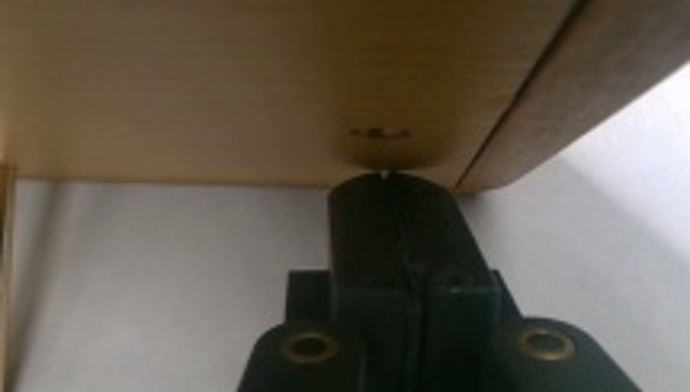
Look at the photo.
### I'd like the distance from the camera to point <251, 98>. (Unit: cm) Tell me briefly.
About 6.9 centimetres from the camera.

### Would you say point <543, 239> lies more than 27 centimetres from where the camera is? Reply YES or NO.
NO

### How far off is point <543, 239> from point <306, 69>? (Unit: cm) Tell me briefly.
Roughly 8.0 centimetres.

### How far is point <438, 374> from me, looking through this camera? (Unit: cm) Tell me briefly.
Depth: 7.7 centimetres.

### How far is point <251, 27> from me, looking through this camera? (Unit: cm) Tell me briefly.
About 5.3 centimetres.

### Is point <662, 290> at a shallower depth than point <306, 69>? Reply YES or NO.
NO

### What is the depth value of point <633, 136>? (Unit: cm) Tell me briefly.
13.7 centimetres from the camera.

